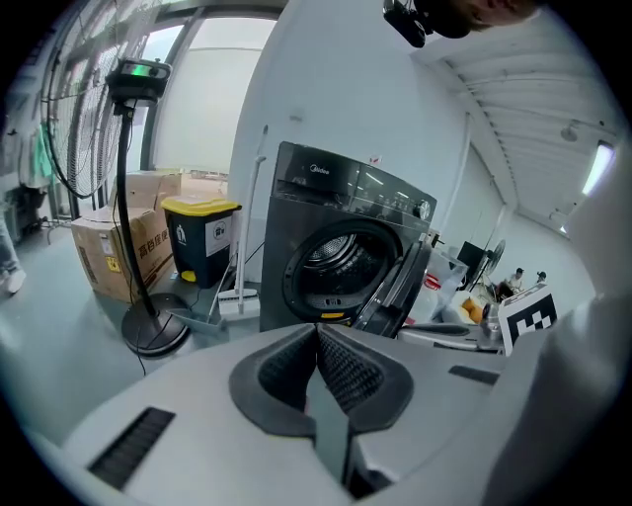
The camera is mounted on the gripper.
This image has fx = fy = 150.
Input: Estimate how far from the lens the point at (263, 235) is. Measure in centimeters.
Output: 98.9 centimetres.
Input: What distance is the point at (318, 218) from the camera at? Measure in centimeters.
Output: 40.1 centimetres.
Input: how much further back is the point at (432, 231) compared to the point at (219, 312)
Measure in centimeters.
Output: 85.9 centimetres.
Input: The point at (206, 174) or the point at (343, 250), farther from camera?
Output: The point at (206, 174).
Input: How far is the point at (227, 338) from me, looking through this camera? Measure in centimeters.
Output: 67.2 centimetres.
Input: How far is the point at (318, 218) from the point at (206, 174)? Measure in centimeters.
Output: 136.8 centimetres.
